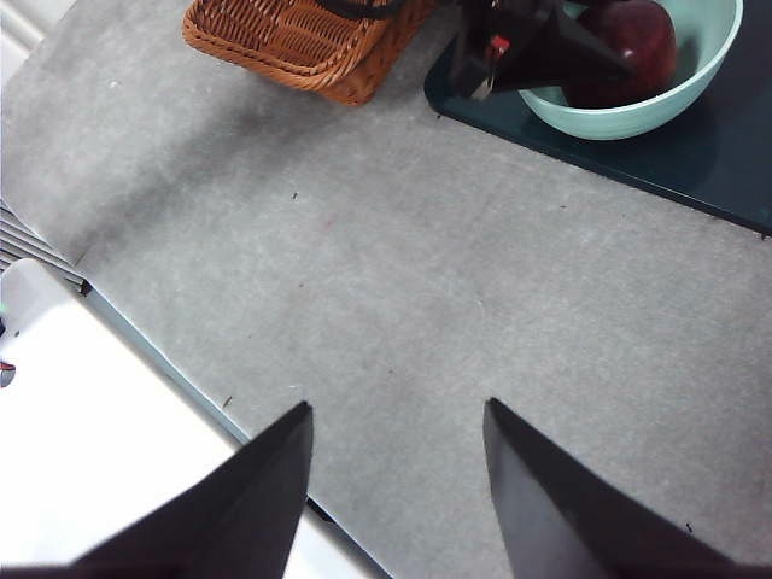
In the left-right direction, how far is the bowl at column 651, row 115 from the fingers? 131 mm right
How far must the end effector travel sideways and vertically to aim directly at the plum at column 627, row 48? 119 mm right; 85 mm up
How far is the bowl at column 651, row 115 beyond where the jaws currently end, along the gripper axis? 190 mm
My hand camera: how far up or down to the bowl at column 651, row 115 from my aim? 53 mm up
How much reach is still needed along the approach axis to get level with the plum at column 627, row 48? 203 mm
